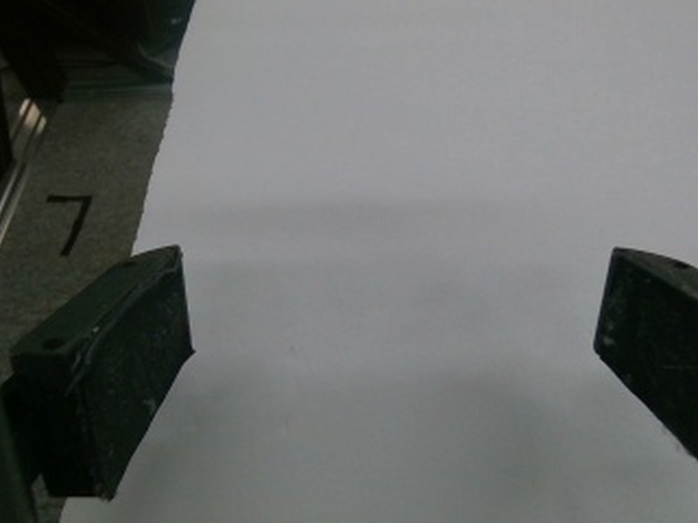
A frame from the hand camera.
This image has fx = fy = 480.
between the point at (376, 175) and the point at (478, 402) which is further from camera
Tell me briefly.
My answer is the point at (376, 175).
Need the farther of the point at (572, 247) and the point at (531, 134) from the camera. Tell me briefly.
The point at (531, 134), I'd say.
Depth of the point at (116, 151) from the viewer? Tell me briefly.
Estimated at 137.3 centimetres.
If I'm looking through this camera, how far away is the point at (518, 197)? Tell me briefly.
Depth: 19.5 centimetres.
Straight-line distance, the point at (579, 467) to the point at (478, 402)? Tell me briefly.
I'd say 3.3 centimetres.
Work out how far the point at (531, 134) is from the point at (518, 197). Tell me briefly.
Roughly 3.9 centimetres in a straight line.
